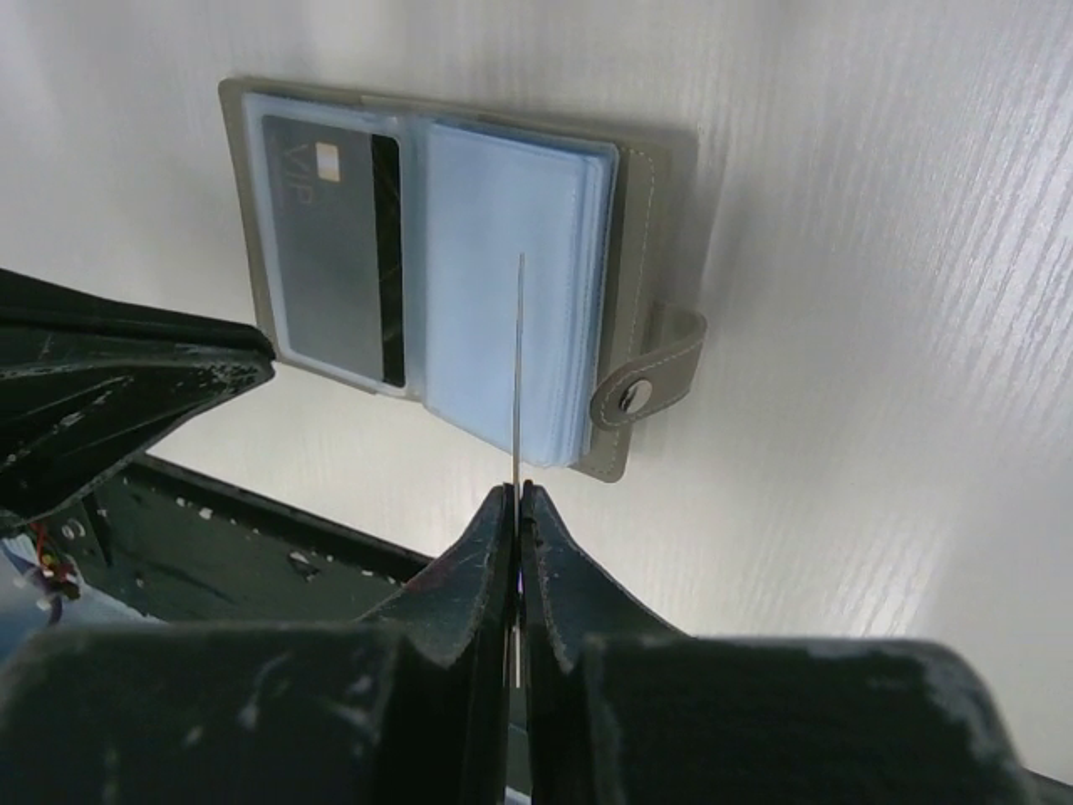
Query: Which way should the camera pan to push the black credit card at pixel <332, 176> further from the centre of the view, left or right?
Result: right
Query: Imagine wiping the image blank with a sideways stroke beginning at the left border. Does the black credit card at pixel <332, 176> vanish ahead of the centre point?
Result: yes
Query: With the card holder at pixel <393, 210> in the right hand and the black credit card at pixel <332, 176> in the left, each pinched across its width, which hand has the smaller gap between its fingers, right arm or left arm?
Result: left arm
